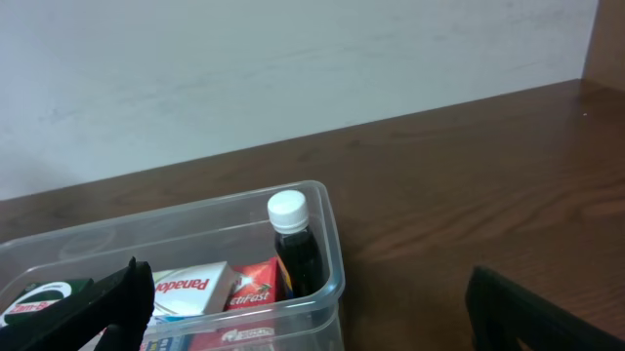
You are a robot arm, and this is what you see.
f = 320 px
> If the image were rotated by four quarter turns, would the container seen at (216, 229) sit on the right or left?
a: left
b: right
a: left
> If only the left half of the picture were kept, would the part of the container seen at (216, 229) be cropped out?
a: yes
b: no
b: no
